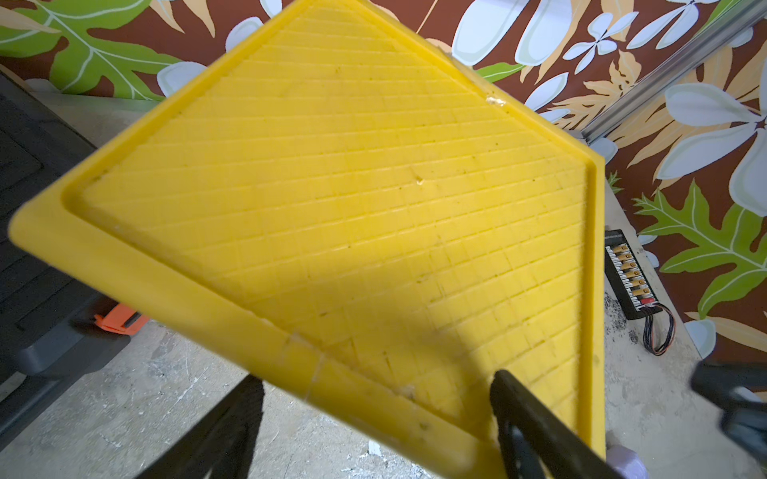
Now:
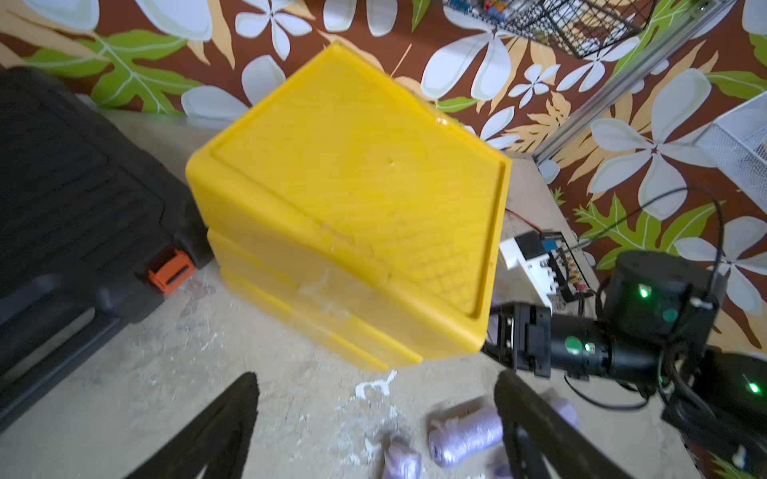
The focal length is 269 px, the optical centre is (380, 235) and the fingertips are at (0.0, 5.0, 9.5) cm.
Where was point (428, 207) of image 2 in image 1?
[483, 258]
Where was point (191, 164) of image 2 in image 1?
[18, 224]
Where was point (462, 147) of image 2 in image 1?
[530, 140]
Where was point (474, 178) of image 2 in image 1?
[551, 193]
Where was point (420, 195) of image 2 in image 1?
[468, 234]
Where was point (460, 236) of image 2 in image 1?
[538, 305]
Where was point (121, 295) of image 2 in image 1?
[54, 354]
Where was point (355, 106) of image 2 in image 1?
[357, 82]
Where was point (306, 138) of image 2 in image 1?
[269, 145]
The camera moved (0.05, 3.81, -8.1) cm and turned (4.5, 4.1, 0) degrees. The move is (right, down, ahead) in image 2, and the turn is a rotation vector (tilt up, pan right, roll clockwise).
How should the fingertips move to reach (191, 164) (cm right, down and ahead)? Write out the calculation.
Match in image 1: (18, 224)
Lens distortion: small
Without the rotation = (18, 224) rotated by (-4.5, -4.1, 0) degrees = (-42, 245)
Parallax in x = -42 − 191 = -233 px
Pixels from centre = -42 − 380 = -422 px
Depth = (focal length × move right − pixels from centre × move ahead) / parallax = (269 × 0.05 − (-422) × (-8.1)) / (-233) = (13.45 − 3418.2) / (-233) = -3404.75 / (-233) = 14.6 cm
Right of the camera ≈ -10.3 cm
Down from the camera ≈ -3.6 cm
From the fingertips = (right, down, depth) − fingertips = (-10.3, -3.6, 14.6) − (0.0, 5.0, 9.5) = (-10.3, -8.6, 5.1) cm
Would closing now pinch that exact spot? no
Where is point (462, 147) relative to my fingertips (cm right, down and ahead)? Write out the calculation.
Match in image 1: (530, 140)
Lens distortion: small
Without the rotation = (530, 140) rotated by (-4.5, -4.1, 0) degrees = (503, 166)
Parallax in x = 503 − 462 = 41 px
Pixels from centre = 503 − 380 = 123 px
Depth = (focal length × move right − pixels from centre × move ahead) / parallax = (269 × 0.05 − 123 × (-8.1)) / 41 = (13.45 − (-996.3)) / 41 = 1009.75 / 41 = 24.6 cm
Right of the camera ≈ 7.5 cm
Down from the camera ≈ -7.6 cm
From the fingertips = (right, down, depth) − fingertips = (7.5, -7.6, 24.6) − (0.0, 5.0, 9.5) = (7.5, -12.6, 15.1) cm
Would closing now pinch that exact spot? no
